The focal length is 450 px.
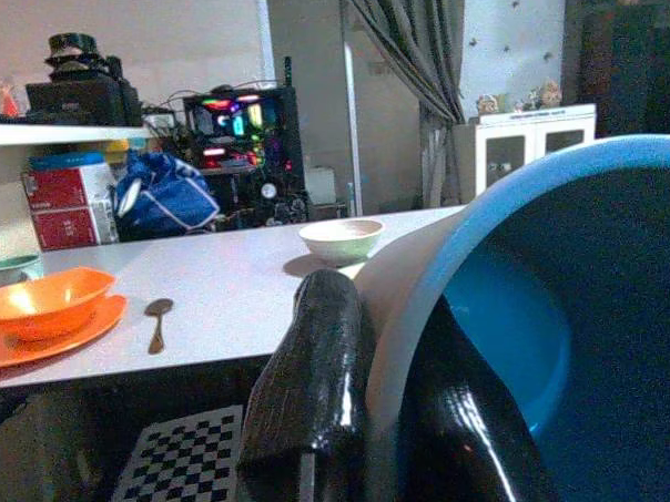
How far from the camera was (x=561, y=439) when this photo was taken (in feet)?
0.42

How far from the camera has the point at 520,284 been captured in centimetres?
13.4

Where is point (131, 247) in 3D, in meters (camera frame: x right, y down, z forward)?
(-0.477, -0.008, 1.047)

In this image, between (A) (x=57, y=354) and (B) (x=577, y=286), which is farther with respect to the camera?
(A) (x=57, y=354)

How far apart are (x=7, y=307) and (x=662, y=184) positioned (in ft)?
2.48

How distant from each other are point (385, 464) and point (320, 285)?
33 millimetres

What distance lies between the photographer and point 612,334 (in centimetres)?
12.5

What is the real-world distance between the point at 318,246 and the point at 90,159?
77.5 cm

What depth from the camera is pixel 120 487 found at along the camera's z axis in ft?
3.00

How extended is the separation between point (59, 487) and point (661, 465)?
1.25 m

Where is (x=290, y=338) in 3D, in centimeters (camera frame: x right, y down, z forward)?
(-0.7, 1.4, 7.0)

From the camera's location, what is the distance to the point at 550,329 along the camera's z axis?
0.13 m

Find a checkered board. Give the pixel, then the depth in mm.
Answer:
(184, 470), 946 mm

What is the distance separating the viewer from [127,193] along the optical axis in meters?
1.18

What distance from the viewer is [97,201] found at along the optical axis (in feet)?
3.78

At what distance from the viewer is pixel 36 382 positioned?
0.47 m

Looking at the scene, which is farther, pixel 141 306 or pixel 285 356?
pixel 141 306

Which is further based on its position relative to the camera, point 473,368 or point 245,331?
point 245,331
